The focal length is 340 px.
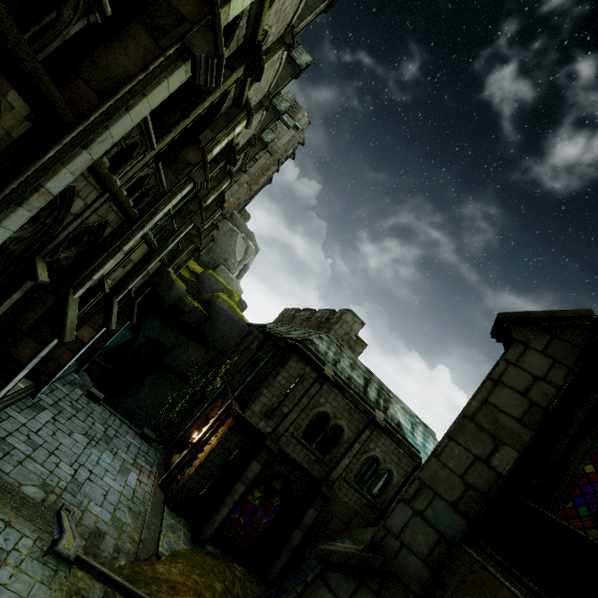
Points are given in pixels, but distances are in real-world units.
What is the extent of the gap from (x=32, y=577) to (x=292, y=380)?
11.7 m

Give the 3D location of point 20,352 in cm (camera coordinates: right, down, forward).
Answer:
(-833, 160, 994)

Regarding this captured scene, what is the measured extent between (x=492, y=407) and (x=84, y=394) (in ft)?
69.3

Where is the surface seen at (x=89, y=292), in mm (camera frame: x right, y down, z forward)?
(-8017, -248, 12840)

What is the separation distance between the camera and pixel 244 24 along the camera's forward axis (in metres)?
8.59

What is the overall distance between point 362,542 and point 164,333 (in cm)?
1954

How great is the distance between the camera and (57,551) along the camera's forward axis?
6.86 m

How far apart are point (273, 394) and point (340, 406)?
3532mm

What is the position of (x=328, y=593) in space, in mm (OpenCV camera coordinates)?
(360, 3671, 4180)

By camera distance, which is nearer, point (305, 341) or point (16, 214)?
point (16, 214)

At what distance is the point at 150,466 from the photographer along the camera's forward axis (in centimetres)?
1786

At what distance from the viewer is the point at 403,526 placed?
433 centimetres

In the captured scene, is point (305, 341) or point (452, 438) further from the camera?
point (305, 341)

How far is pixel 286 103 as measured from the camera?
1246 inches

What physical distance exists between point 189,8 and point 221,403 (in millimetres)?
17635

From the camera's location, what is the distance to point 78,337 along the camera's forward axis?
1560cm

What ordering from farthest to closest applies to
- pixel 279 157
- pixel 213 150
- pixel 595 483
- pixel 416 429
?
pixel 279 157, pixel 416 429, pixel 213 150, pixel 595 483

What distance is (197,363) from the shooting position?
87.7 feet

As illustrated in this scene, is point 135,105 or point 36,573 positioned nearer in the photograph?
point 135,105

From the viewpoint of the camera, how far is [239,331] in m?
28.7

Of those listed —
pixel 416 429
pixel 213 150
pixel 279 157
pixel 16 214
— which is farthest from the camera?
pixel 279 157

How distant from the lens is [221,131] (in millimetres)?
11780

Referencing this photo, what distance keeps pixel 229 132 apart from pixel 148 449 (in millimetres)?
17490
